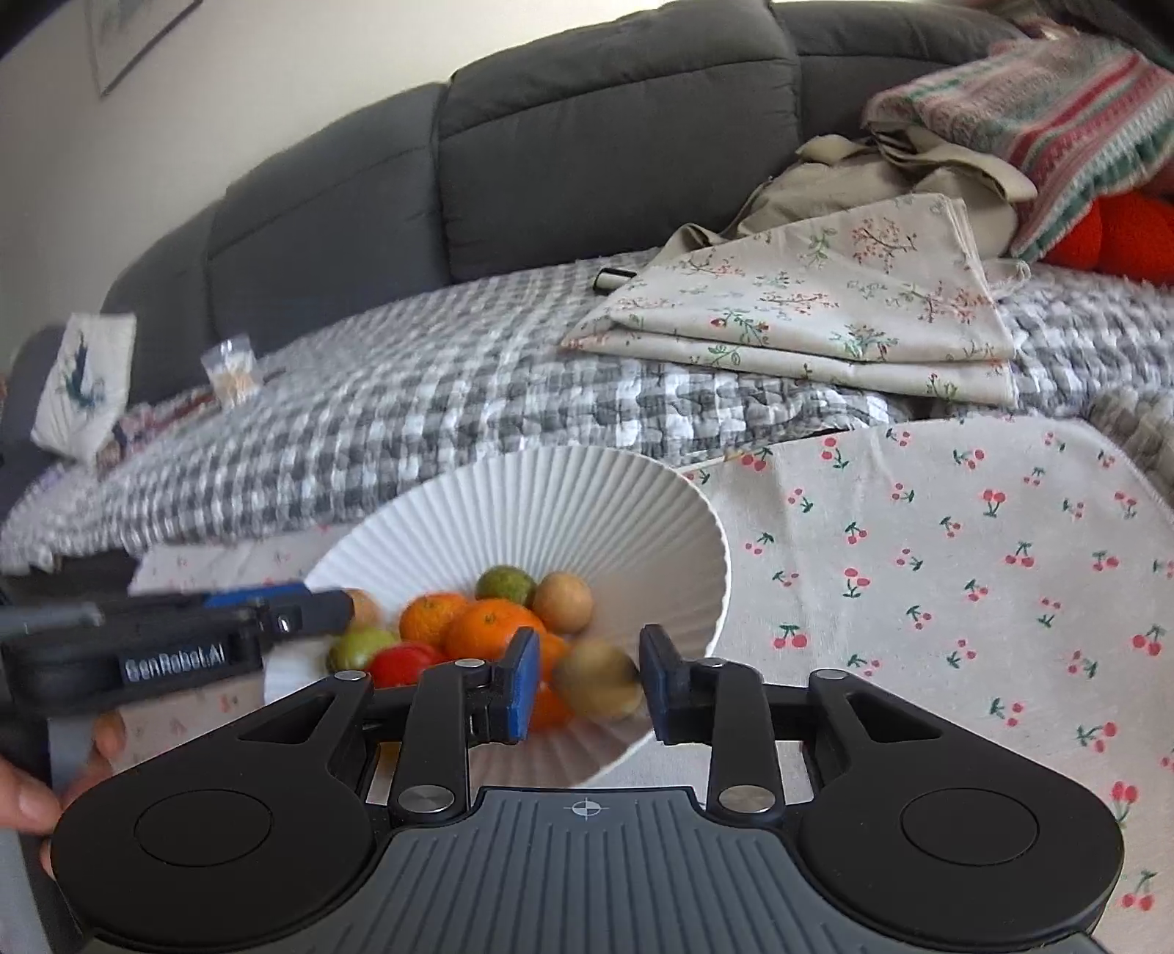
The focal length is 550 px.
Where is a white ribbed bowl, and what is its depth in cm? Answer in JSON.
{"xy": [613, 518], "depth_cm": 26.2}
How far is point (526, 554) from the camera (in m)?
0.279
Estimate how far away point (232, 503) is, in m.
0.404
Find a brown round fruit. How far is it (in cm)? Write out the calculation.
Location: (564, 604)
Opposite edges: (533, 595), (593, 610)
Span in pixels = √((593 - 533)² + (610 - 595)²) = 62 px
True span ≈ 2.6 cm
Distance = focal length × true span / span in pixels = 550 × 2.6 / 62 = 23.1 cm
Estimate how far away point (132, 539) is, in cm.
45.7
